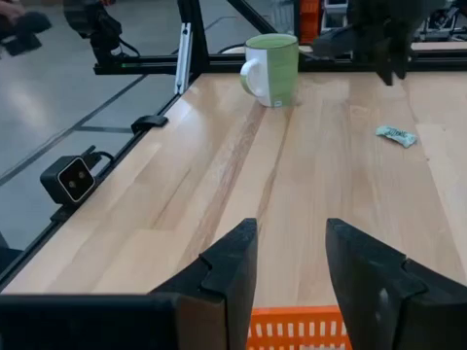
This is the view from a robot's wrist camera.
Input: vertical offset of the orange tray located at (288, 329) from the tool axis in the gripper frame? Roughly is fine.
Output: Go 4 inches down.
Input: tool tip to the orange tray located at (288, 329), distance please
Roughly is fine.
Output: I estimate 5 inches.
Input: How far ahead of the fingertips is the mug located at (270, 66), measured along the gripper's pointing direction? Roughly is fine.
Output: 17 inches ahead.
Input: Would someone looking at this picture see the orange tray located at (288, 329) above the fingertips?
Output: No.
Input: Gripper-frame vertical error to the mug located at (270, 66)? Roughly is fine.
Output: It's 2 inches up.
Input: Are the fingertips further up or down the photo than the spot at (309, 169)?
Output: In the photo, the fingertips appear further down.
